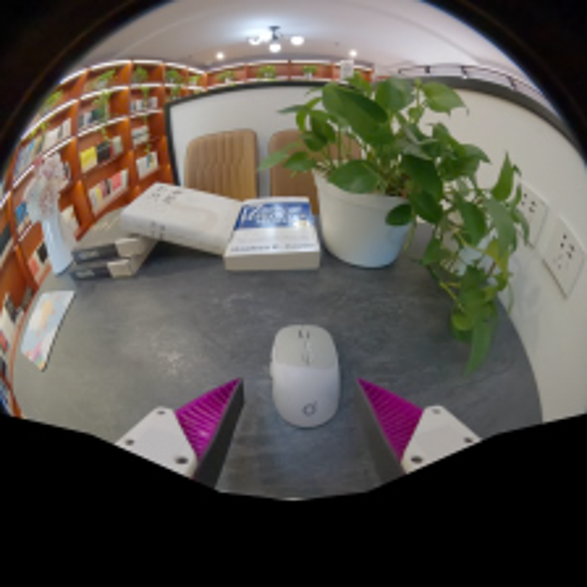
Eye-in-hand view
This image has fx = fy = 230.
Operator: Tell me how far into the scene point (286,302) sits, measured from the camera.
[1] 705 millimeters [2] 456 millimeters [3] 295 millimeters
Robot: 3
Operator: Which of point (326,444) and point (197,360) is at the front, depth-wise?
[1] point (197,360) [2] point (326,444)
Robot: 2
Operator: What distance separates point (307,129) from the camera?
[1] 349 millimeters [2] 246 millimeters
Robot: 2
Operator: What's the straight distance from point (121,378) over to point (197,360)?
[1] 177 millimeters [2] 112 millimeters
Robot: 2
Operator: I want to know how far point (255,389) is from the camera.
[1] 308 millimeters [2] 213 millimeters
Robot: 2
